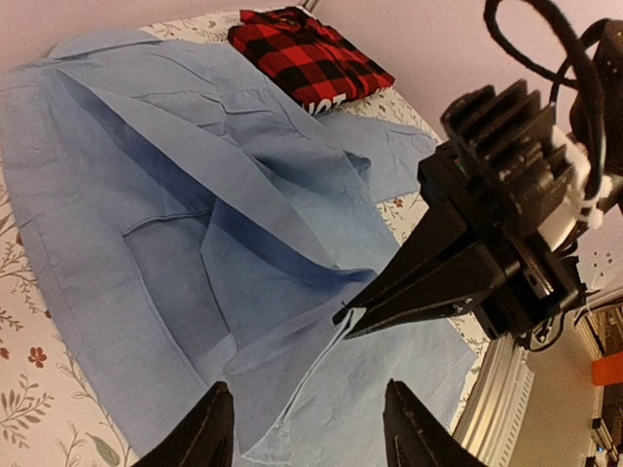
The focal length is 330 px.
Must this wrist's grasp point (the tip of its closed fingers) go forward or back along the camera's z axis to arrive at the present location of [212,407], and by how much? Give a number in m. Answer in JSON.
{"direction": "back", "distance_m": 0.019}

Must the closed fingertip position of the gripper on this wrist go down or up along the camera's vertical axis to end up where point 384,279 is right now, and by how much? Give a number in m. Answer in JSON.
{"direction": "up", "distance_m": 0.029}

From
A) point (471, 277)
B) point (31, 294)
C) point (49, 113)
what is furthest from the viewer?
point (49, 113)

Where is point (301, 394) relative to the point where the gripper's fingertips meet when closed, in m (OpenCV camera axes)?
(-0.007, 0.099, 0.184)

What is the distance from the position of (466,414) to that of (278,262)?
32.3cm

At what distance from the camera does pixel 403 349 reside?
14.03 inches

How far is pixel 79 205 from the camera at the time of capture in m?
0.24

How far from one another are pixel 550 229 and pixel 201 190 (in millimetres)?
280

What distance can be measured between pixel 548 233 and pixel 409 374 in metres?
0.27

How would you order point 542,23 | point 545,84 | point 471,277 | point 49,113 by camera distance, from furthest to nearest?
point 545,84, point 542,23, point 49,113, point 471,277

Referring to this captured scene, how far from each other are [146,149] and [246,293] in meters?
0.17

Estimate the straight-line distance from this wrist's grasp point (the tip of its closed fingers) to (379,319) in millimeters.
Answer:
60

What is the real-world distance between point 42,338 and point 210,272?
0.529 feet

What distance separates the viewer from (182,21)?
43.1cm

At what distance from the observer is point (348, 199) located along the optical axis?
37.0 cm

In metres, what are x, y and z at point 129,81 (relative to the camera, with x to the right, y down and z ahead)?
(-0.201, -0.167, 0.312)

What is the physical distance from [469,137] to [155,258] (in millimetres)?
255

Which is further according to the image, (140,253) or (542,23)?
(542,23)

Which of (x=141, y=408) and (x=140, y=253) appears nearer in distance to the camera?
(x=141, y=408)

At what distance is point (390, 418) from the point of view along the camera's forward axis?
0.08m

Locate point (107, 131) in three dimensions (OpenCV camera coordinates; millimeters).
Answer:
(-202, -98, 282)

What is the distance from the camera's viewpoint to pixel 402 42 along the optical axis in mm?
607

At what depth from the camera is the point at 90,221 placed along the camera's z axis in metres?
0.24

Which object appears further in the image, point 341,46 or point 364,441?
point 341,46

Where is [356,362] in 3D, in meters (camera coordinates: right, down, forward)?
(0.049, 0.136, 0.319)

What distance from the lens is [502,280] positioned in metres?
0.12

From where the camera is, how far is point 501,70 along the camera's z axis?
510 millimetres
